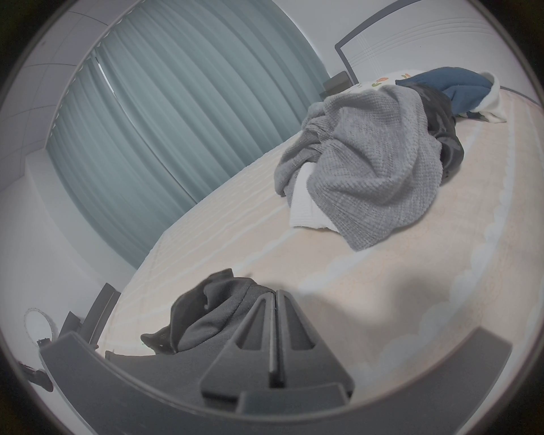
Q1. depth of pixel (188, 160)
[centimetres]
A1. 114.6 cm

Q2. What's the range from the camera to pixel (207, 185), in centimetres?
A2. 128.3 cm

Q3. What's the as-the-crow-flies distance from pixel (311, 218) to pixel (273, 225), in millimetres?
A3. 78 mm

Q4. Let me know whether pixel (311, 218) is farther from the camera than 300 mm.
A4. No

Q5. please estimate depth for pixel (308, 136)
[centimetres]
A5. 18.3 cm

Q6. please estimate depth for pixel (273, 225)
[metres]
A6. 0.215 m

